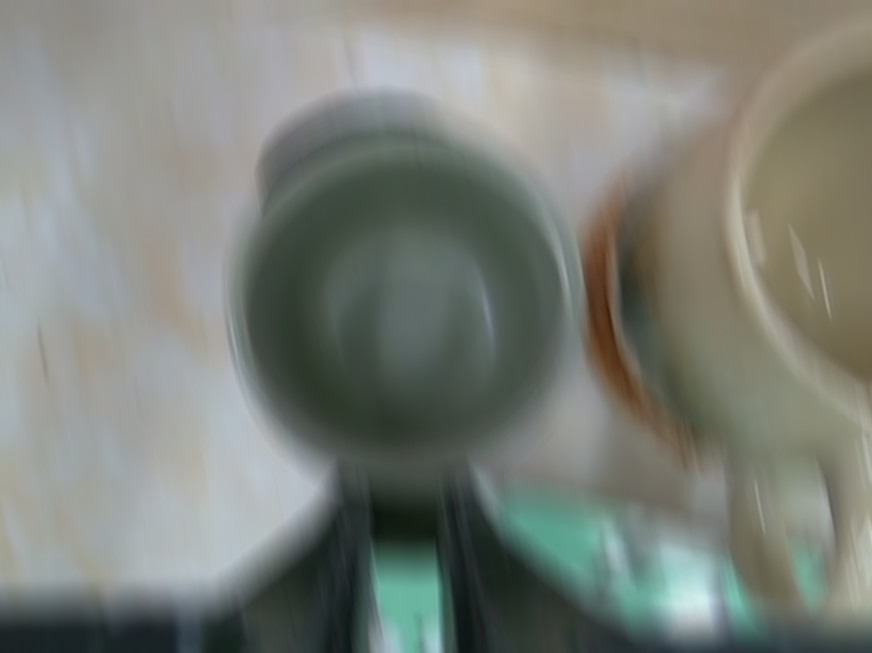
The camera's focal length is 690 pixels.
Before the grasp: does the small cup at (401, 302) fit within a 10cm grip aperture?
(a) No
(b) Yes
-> b
